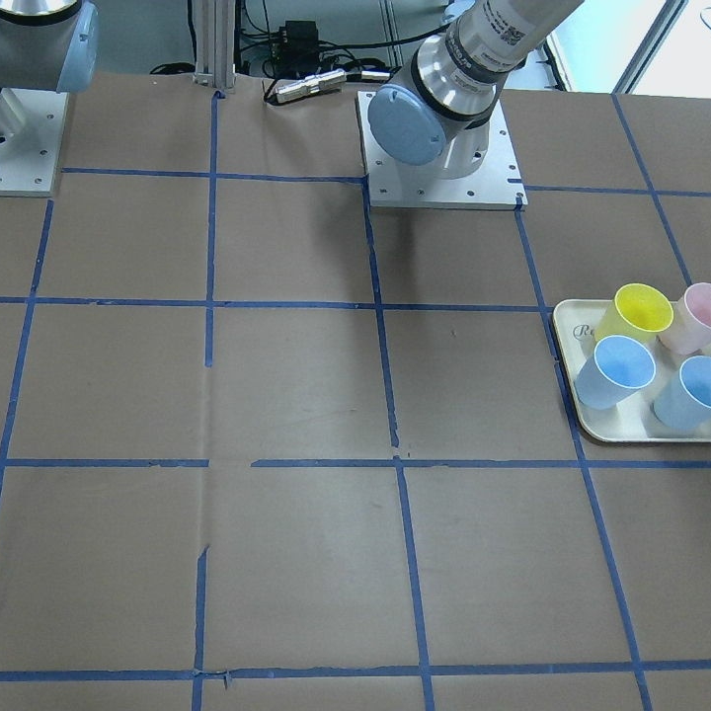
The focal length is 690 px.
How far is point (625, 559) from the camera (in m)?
0.815
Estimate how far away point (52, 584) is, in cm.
77.1
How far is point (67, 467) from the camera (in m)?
0.839
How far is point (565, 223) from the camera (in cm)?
107.8
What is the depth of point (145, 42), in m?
2.282
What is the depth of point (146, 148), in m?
1.111
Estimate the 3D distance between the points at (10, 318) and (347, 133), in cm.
61.7
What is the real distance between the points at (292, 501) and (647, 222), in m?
0.737
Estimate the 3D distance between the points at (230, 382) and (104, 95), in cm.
58.9
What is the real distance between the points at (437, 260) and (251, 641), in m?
0.604
